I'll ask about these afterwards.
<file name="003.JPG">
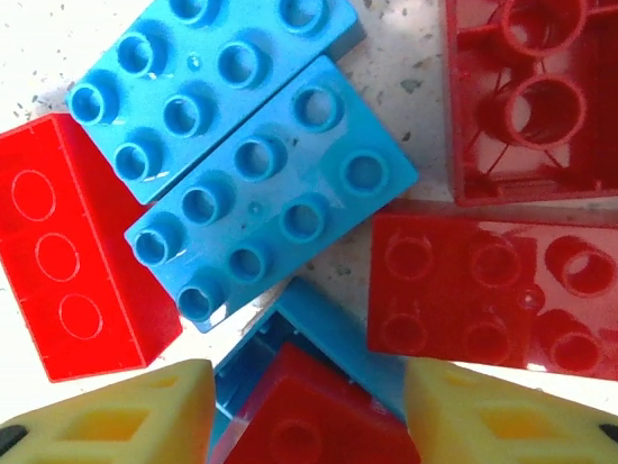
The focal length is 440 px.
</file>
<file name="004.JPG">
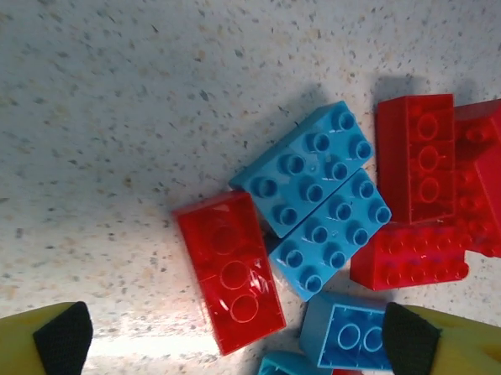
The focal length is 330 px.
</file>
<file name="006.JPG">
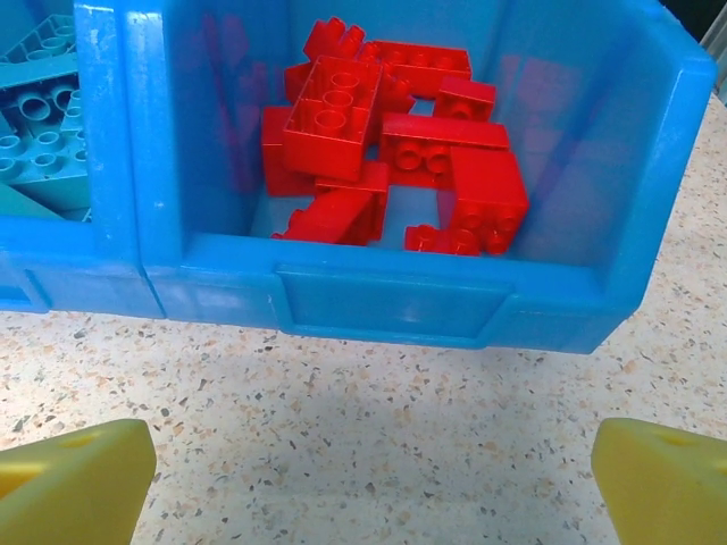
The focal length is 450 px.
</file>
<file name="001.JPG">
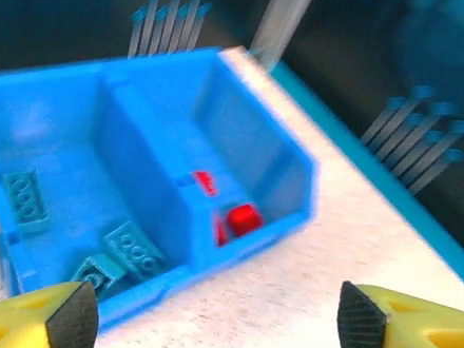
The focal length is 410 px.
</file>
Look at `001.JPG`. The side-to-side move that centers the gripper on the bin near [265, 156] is 6 cm to the right.
